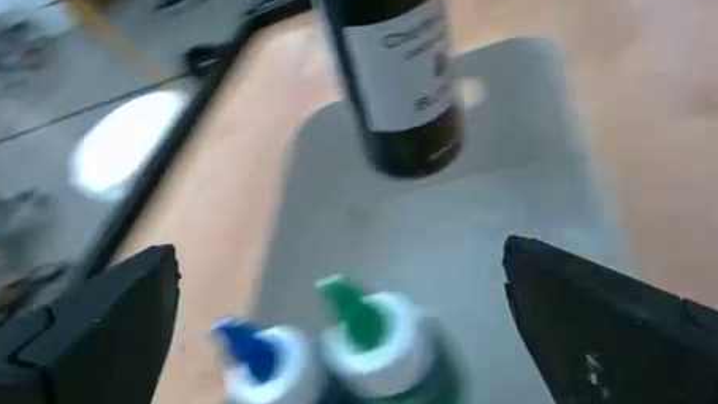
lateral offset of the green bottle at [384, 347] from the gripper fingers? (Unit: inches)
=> 0.6 in to the right
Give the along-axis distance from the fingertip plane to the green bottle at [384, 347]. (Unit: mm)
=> 23 mm
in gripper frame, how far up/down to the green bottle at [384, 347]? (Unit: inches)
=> 1.7 in down
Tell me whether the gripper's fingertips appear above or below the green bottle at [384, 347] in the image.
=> above
